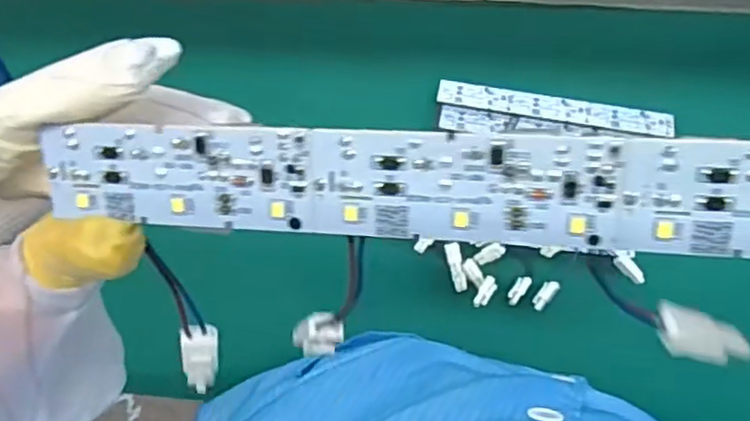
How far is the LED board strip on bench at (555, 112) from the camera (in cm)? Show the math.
Edge pixels: (440, 109), (672, 115)
Actual size ≈ 19.6 cm
Size in the image = √((672 − 440)² + (115 − 109)²) = 232 px
Focal length ≈ 690 px
Depth = focal length × actual size / size in the image = 690 × 19.6 / 232 = 58.3 cm
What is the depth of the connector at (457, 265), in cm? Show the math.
Edge pixels: (451, 242), (461, 293)
Actual size ≈ 4.2 cm
Size in the image = √((461 − 451)² + (293 − 242)²) = 52 px
Depth = focal length × actual size / size in the image = 690 × 4.2 / 52 = 55.7 cm
